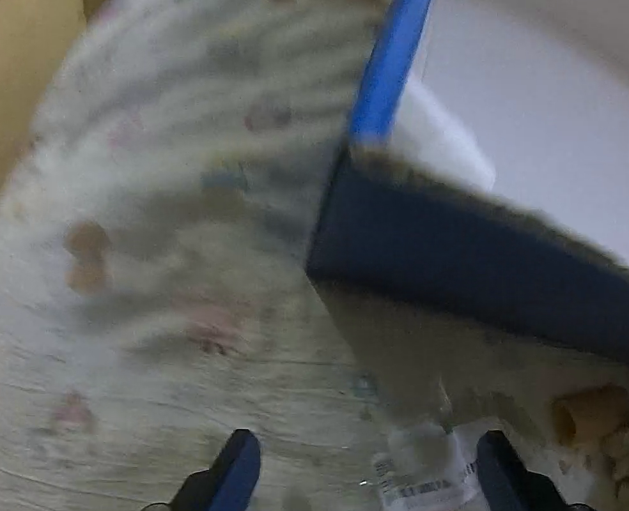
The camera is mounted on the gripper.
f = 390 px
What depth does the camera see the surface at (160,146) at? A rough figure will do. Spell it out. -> One hundred sixty-four millimetres.
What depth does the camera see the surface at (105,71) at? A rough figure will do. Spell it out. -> One hundred seventy-nine millimetres.
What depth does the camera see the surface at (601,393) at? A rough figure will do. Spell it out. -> One hundred forty-four millimetres.
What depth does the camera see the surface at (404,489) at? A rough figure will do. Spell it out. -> One hundred twenty-five millimetres.
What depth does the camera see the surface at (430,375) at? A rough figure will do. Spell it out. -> One hundred forty-one millimetres.
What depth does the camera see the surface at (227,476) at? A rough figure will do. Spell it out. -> Eighty-four millimetres.
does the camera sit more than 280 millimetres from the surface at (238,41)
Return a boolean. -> False
